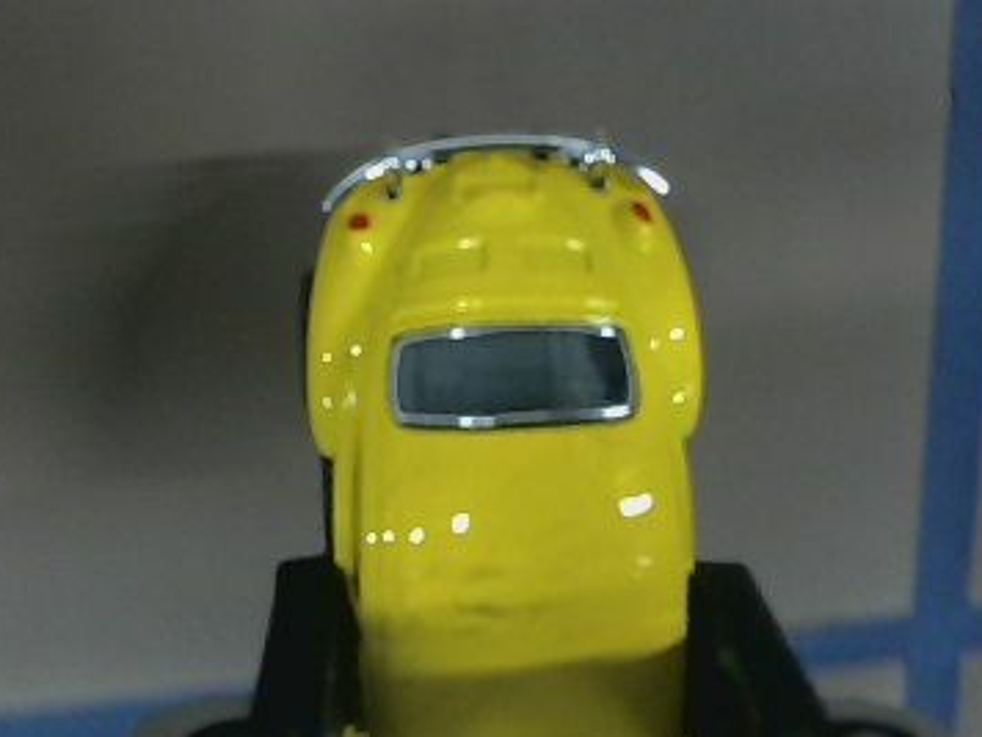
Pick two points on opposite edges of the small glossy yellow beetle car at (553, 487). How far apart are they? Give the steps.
Actual span ≈ 4.0 cm
Endpoints: (328, 491), (686, 485)
Span in pixels = √((686 − 328)² + (491 − 485)²) = 358 px
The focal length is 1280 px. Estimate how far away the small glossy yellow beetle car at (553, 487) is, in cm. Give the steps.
Depth = focal length × actual span / span in pixels = 1280 × 4.0 / 358 = 14.3 cm
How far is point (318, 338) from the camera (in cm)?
14.8
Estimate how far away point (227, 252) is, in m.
0.196
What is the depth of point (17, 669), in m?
0.223
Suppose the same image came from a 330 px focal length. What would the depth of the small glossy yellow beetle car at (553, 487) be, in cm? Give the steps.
Depth = focal length × actual span / span in pixels = 330 × 4.0 / 358 = 3.7 cm
